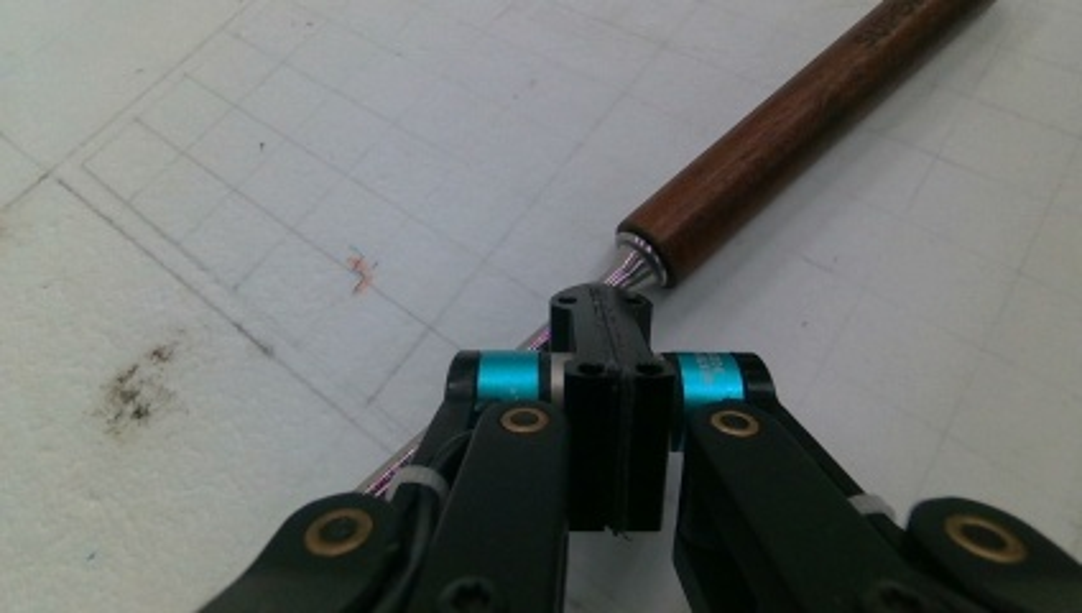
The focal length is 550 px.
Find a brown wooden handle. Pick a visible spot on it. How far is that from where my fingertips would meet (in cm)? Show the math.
Where the fingertips would meet: pixel (591, 338), depth ≈ 11.2 cm
Brown wooden handle: pixel (789, 126), depth ≈ 12.2 cm
Ahead = object depth - fingertip depth = 12.2 - 11.2 = 1.0 cm
Right of the fingertips ≈ 4.5 cm
Down from the fingertips ≈ -4.6 cm
Straight-line distance = sqrt(ahead^2 + right^2 + down^2) = sqrt(1.0^2 + 4.5^2 + (-4.6)^2) = 6.5 cm
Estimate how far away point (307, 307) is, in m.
0.127
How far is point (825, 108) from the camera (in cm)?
12.4
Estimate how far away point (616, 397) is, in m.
0.074
